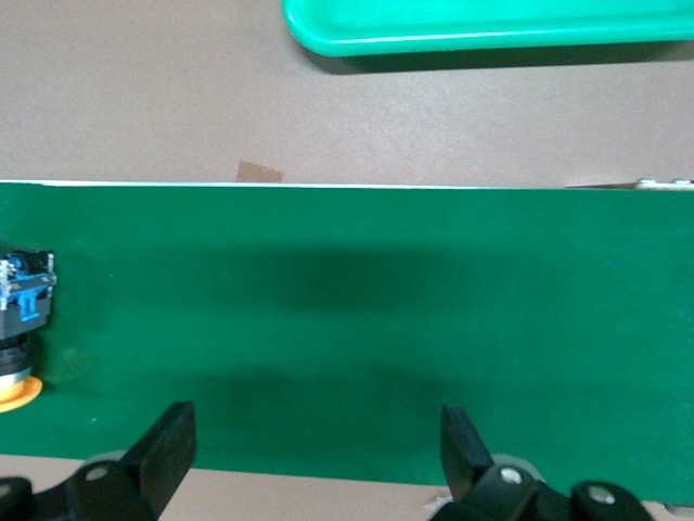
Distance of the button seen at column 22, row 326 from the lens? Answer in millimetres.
201 mm.
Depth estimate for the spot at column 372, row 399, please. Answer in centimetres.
20.7 cm.
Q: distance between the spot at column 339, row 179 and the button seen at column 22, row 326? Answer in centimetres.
18.3 cm.
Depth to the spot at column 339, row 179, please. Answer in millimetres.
261 mm.
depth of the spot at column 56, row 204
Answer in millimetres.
207 mm.
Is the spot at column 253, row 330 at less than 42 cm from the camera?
Yes.
